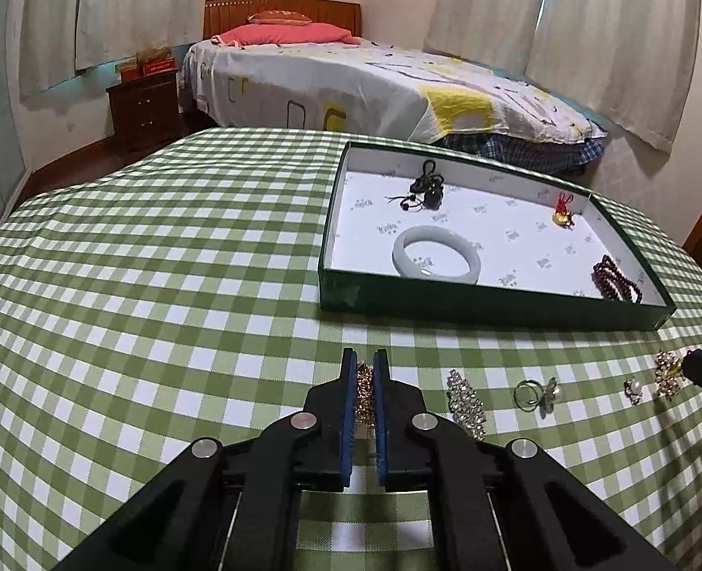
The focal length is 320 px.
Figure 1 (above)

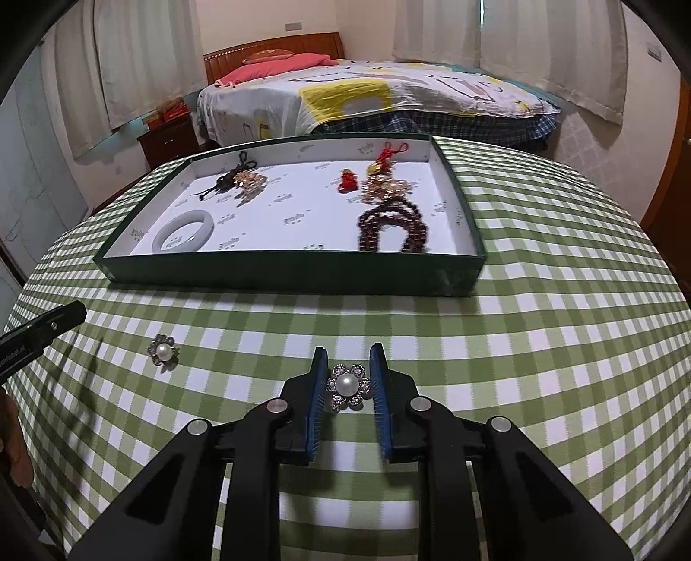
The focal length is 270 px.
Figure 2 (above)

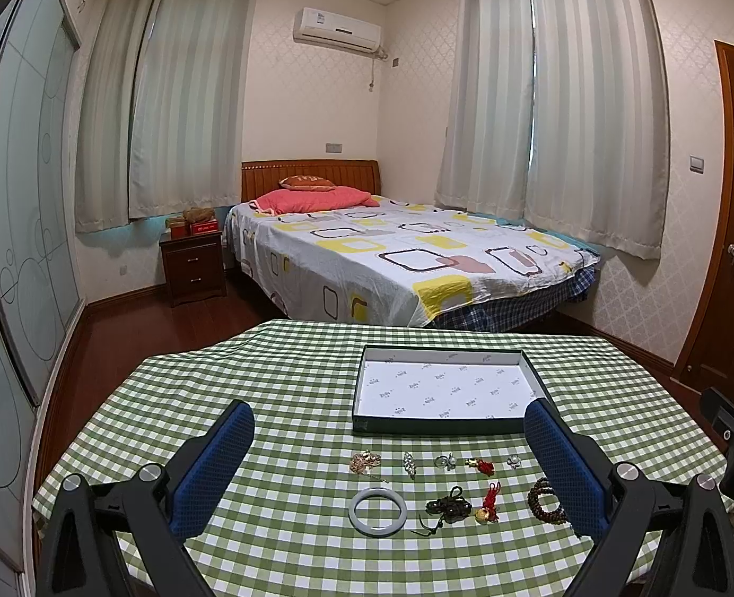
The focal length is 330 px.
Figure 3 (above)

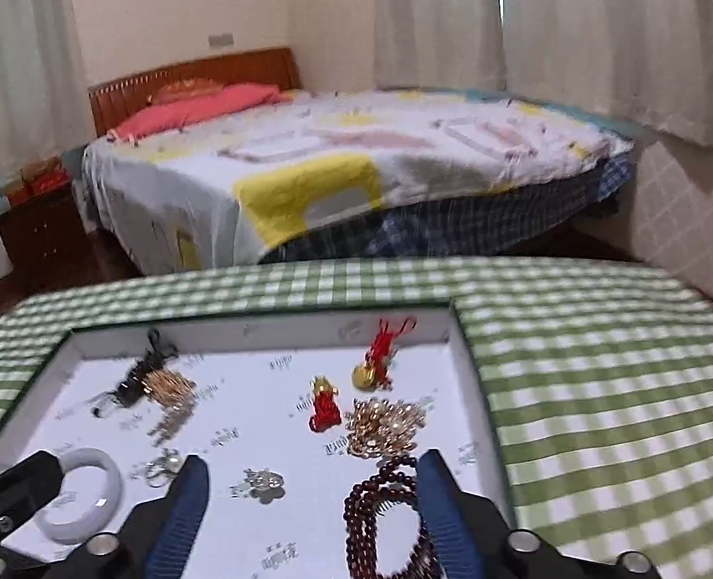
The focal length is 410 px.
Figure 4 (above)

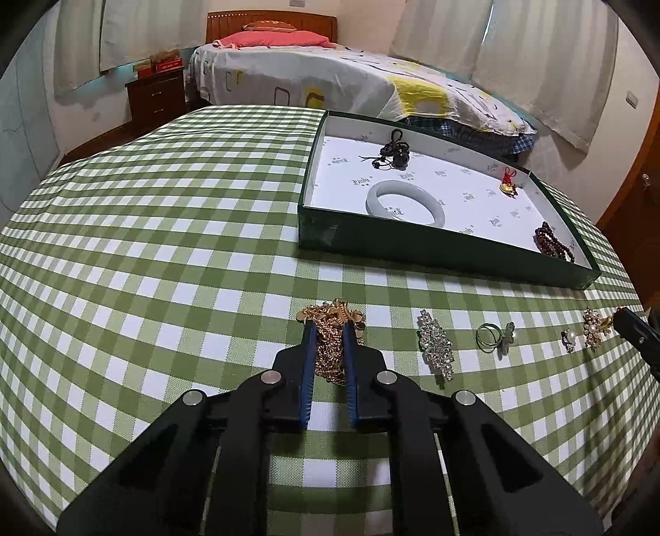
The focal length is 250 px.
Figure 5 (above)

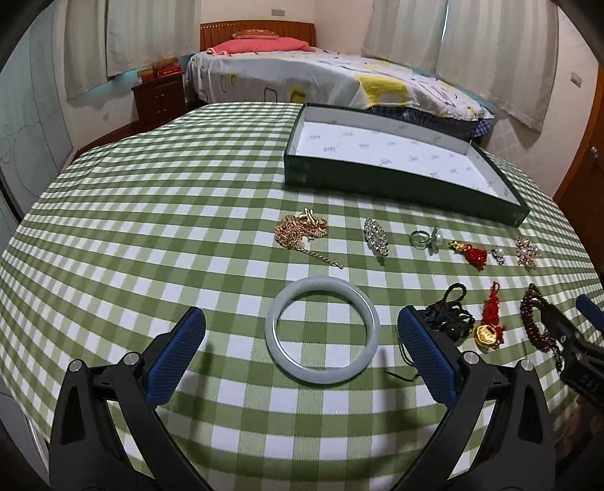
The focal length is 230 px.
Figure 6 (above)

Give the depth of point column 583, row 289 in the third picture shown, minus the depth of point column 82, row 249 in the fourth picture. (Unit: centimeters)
-32.2 cm.
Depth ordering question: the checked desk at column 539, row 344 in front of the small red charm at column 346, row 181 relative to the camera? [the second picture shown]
Yep.
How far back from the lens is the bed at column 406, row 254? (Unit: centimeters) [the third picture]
115.4 cm.
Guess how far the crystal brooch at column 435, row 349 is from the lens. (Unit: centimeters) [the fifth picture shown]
12.6 cm.
